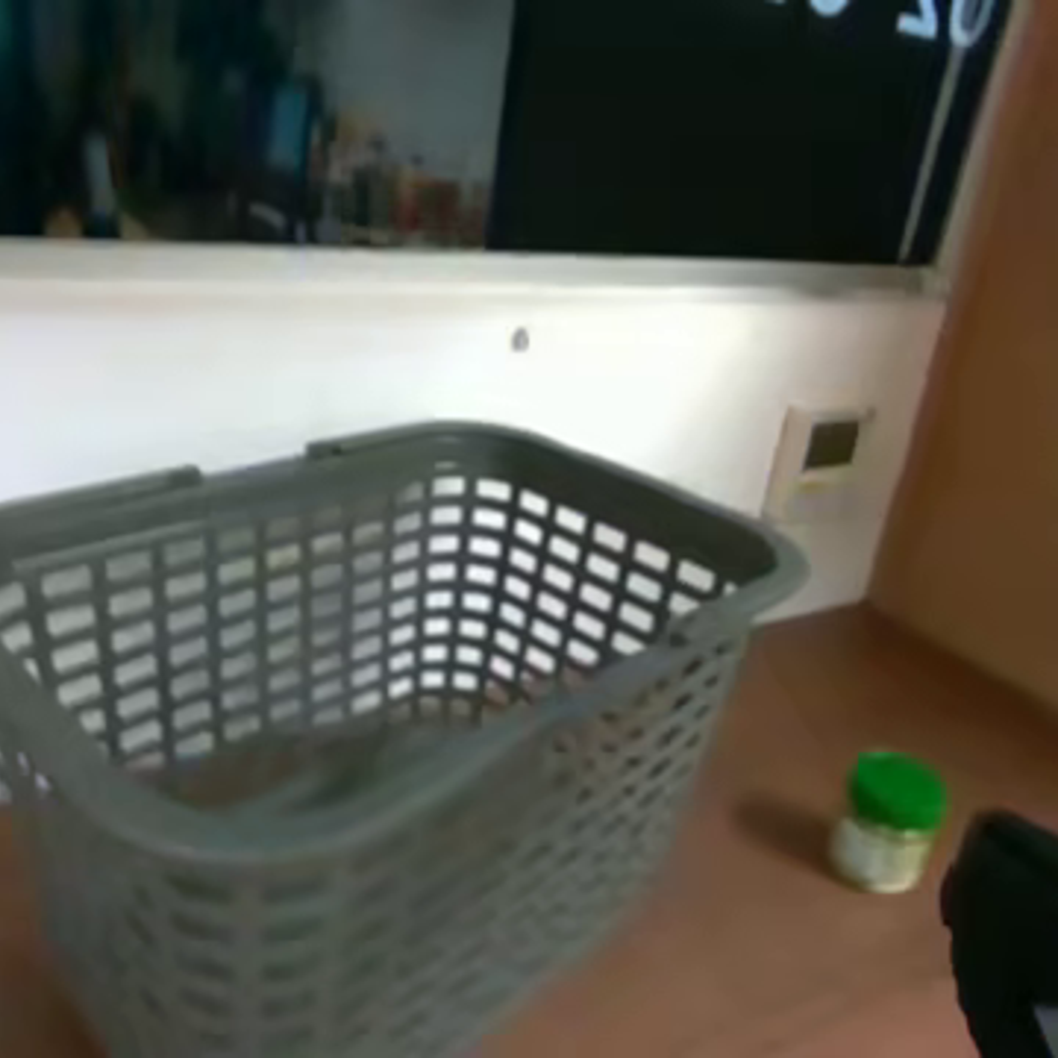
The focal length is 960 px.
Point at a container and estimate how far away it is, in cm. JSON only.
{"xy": [883, 833], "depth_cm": 68.9}
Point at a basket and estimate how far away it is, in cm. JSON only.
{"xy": [348, 665], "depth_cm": 69.2}
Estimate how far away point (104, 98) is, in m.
0.577
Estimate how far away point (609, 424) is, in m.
0.841
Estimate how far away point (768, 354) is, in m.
0.904
